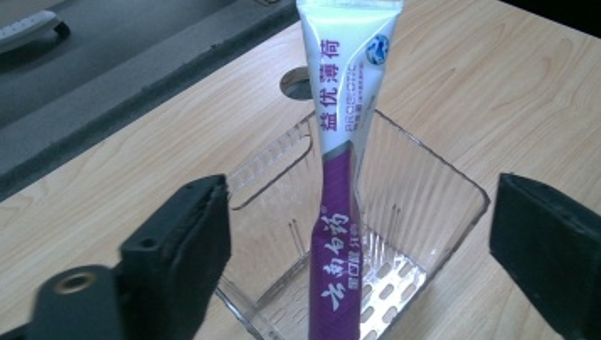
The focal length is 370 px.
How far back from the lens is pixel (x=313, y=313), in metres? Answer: That's 0.184 metres.
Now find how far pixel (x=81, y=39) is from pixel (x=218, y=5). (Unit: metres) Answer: Just about 0.576 metres.
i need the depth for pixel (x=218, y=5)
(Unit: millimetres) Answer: Roughly 1608 millimetres from the viewpoint.
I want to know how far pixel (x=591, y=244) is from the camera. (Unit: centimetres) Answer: Approximately 6.1 centimetres.
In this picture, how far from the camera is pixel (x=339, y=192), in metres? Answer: 0.163 metres.
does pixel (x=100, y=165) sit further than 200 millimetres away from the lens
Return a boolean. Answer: true
